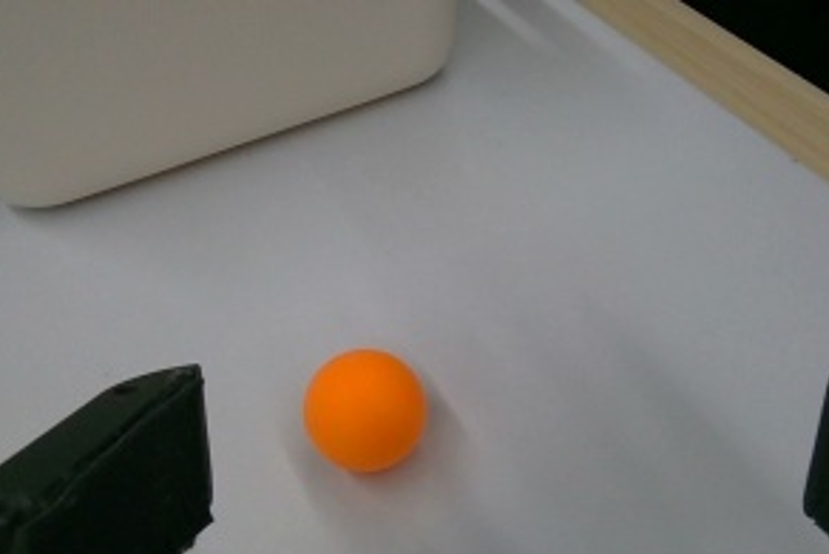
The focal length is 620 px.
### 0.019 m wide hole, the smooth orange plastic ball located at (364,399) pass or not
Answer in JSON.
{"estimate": false}

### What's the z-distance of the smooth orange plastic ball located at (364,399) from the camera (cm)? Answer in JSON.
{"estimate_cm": 18.7}

